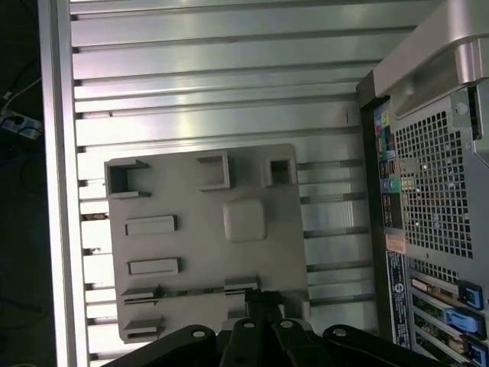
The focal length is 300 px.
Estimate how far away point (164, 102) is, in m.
0.356
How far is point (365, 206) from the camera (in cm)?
35.5
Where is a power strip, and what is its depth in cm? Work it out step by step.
Position in the image: (31, 125)
Edge pixels: (17, 133), (23, 115)
Size in the image = sqrt((23 - 17)^2 + (133 - 115)^2) = 19 px
Physical size: about 7.3 cm
Depth = focal length * physical size / size in the image = 300 * 7.3 / 19 = 115.3 cm
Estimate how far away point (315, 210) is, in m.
0.354
